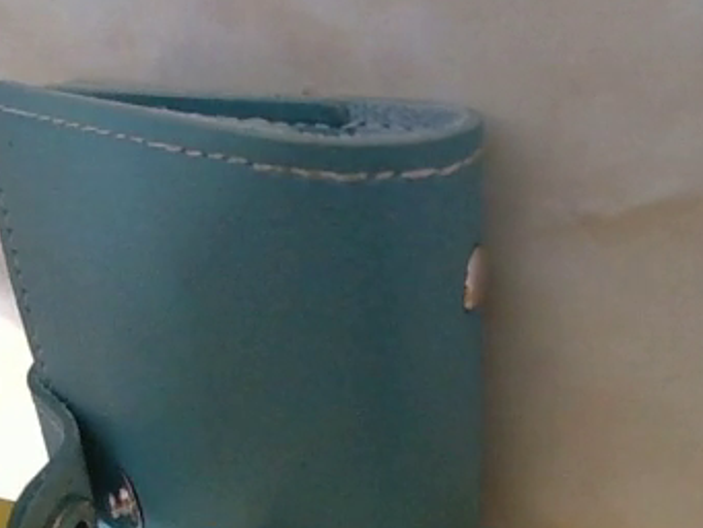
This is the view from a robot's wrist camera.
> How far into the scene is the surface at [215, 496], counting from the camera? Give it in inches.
3.8 in
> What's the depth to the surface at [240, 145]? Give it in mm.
74 mm
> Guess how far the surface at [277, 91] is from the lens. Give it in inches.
3.8 in
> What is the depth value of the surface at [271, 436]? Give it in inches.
3.4 in
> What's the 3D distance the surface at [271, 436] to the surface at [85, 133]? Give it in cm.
3.9 cm
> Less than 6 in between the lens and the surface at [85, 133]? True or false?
true
